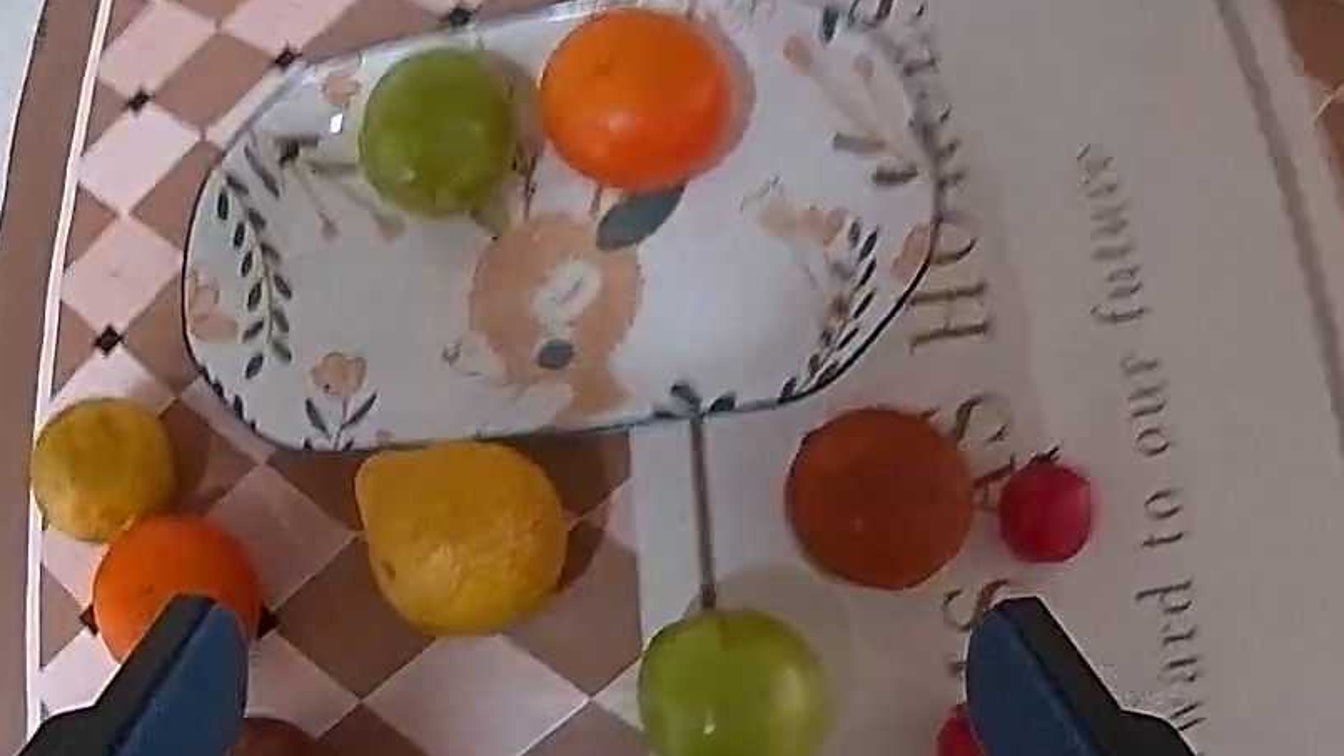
Operator: For a close-range photo scan at the same distance, which of the plate at [344, 321] or the yellow fruit at [464, 524] would take fewer shots to cover completely? Answer in JSON.
Robot: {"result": "the yellow fruit"}
Operator: If told to leave out the narrower object, which of the yellow fruit at [464, 524] or the plate at [344, 321] would you keep? Answer in JSON.
Robot: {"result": "the plate"}
